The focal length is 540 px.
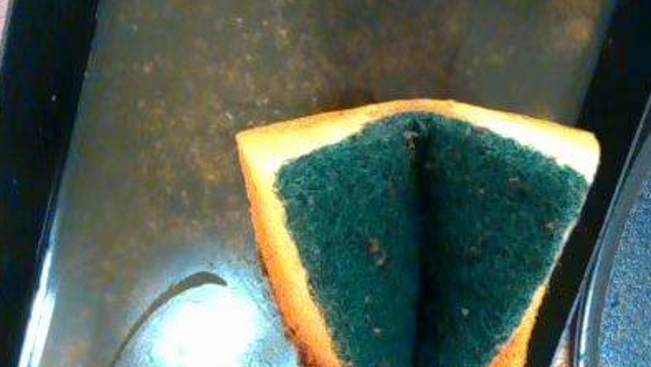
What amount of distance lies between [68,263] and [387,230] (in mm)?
162

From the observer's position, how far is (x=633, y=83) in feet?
0.577

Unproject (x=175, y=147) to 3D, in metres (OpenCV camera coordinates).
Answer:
(-0.052, -0.012, 0.202)

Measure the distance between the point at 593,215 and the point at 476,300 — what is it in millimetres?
131

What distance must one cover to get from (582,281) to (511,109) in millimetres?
70

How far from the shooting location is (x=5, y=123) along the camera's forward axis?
173 mm

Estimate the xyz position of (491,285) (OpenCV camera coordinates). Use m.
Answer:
(0.025, 0.015, 0.077)

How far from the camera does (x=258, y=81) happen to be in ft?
0.652

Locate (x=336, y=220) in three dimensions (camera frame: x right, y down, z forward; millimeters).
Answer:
(2, 6, 80)

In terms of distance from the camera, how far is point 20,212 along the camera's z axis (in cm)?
19.0

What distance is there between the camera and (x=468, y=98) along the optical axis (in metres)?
0.197

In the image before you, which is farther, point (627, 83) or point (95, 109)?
point (95, 109)

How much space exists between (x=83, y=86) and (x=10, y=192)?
0.141 feet

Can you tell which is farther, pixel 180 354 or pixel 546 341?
pixel 180 354

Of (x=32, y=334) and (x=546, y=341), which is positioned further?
(x=32, y=334)

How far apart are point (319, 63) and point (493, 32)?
0.065 m

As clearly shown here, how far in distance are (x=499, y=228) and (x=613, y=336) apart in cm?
17.0

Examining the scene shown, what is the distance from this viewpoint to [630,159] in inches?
7.35

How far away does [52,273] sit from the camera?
0.683 feet

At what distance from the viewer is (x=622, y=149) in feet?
0.576

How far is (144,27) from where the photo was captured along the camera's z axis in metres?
0.198
